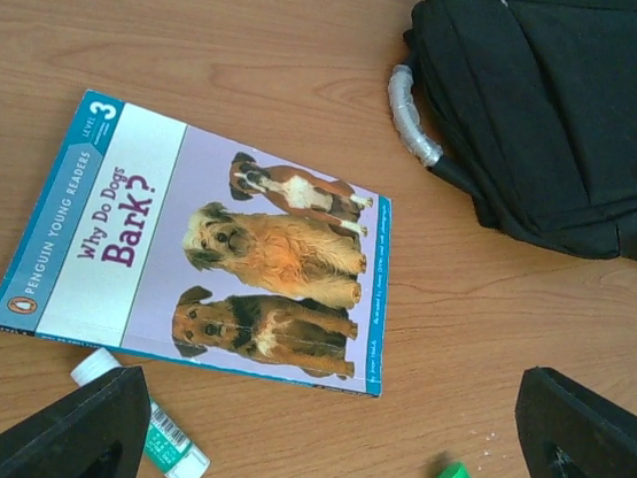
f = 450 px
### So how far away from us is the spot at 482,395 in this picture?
34.0 centimeters.

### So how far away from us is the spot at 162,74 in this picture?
32.6 centimeters.

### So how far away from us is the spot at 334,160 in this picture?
36.6 centimeters.

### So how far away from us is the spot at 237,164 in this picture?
31.0 centimeters.

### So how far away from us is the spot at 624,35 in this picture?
52.4 centimeters.

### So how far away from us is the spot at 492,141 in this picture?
38.8 centimeters.

